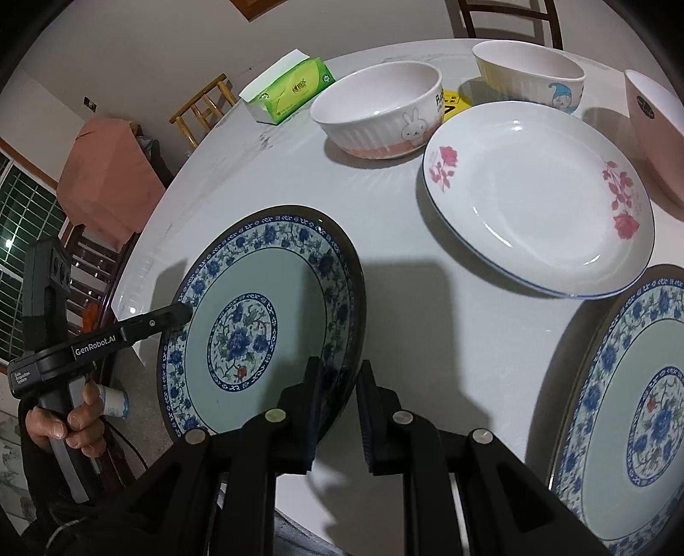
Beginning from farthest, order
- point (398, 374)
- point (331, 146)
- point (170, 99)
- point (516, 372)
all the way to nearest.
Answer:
point (170, 99) > point (331, 146) > point (398, 374) > point (516, 372)

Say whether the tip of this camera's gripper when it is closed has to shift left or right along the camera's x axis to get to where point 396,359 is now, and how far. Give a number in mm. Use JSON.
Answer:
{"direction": "right", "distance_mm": 32}

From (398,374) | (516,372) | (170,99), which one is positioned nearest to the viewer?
(516,372)

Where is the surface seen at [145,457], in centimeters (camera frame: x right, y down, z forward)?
(-119.1, 100.6, 106.4)

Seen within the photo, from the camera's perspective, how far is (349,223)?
195 mm

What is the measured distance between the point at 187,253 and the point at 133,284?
21.6 centimetres

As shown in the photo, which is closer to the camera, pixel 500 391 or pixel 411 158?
pixel 500 391

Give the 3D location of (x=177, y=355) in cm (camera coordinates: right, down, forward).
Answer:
(-14.3, 5.3, 19.9)

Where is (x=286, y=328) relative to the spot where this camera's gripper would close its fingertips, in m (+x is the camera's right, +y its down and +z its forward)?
(-0.035, -0.015, 0.041)

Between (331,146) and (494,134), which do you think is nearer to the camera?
(494,134)

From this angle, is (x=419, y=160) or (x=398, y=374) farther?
(x=419, y=160)

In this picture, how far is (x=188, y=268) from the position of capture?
28.8 cm

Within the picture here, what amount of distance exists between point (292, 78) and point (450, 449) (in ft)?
1.509

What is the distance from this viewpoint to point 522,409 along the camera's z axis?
101 millimetres

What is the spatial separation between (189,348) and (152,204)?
2.151 m

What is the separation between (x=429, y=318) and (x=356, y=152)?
0.139 m

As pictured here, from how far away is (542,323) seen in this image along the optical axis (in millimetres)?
111

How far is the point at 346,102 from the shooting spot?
201 millimetres

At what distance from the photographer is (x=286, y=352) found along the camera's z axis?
16.5 cm

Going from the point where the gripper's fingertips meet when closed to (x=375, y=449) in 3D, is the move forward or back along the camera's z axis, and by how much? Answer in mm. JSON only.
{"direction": "back", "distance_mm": 60}

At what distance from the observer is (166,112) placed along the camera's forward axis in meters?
1.242

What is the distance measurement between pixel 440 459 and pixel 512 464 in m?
0.024

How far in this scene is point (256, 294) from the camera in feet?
0.628

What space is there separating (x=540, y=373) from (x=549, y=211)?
0.347 ft

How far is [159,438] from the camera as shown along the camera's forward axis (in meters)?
1.059

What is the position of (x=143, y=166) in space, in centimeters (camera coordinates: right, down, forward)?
(-152.4, -101.3, 145.0)

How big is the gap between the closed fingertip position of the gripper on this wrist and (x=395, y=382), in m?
0.034
